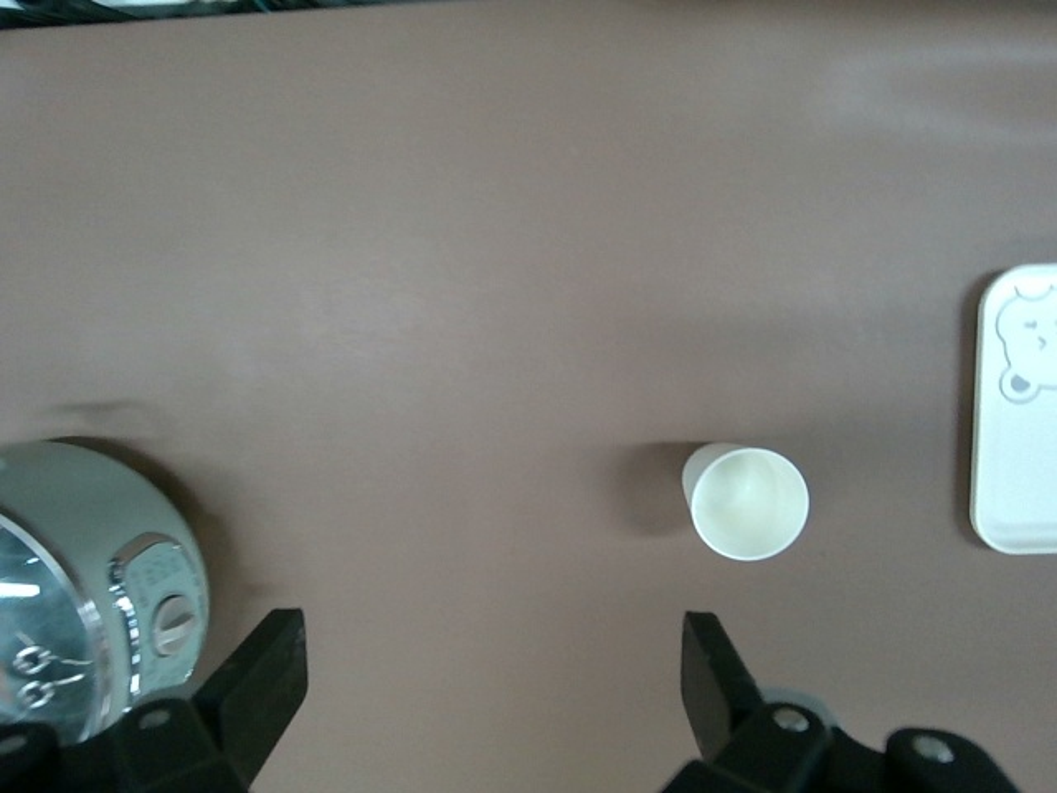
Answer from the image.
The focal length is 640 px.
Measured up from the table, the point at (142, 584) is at 98 mm.
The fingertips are 346 mm off the table.
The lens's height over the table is 502 mm.
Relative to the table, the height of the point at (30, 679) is 138 mm.
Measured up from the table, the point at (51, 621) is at 137 mm.
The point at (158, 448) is 0 mm above the table.
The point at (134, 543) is 84 mm above the table.
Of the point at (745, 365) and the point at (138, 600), the point at (745, 365) is lower.
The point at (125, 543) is 89 mm above the table.
